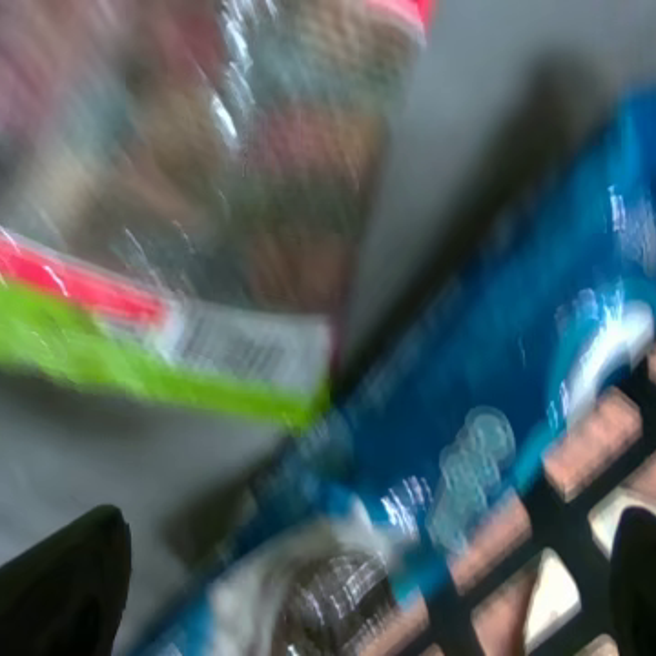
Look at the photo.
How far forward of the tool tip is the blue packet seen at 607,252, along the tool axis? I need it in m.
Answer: roughly 0.038 m
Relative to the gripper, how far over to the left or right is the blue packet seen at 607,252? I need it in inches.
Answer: right 1.9 in
